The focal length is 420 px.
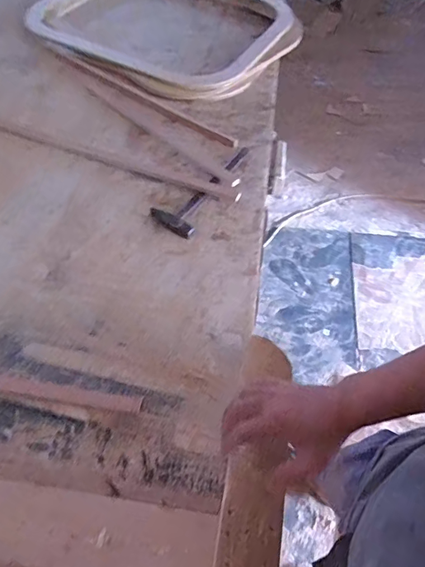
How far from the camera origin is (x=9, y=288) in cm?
74.0

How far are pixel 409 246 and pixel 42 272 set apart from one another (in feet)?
4.813

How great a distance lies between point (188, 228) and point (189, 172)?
0.156 m

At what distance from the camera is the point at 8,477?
54.0 centimetres

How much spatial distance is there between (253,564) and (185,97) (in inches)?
37.49

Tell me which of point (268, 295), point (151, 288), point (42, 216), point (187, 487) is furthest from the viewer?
point (268, 295)

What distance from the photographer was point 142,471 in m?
0.575

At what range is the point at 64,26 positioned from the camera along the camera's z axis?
115.1 cm

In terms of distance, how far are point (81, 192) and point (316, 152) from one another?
1.513m

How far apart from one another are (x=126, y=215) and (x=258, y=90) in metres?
0.498

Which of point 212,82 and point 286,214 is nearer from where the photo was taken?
point 212,82

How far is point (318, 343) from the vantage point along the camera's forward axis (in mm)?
1504

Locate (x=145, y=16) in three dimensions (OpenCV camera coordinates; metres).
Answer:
(-0.193, -0.772, 1.225)

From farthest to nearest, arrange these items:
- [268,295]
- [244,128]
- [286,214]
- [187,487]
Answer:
1. [286,214]
2. [268,295]
3. [244,128]
4. [187,487]

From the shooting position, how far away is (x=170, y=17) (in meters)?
1.234

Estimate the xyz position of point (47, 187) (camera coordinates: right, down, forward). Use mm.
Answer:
(-338, -196, 867)

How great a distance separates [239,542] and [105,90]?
983 millimetres

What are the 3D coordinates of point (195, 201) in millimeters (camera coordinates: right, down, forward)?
(-34, -163, 838)

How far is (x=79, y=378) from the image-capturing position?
25.43 inches

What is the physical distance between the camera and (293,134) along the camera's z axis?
212.5 centimetres

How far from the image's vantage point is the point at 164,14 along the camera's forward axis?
48.57 inches

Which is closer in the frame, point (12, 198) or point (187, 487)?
point (187, 487)

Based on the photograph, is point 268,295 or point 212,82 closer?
point 212,82
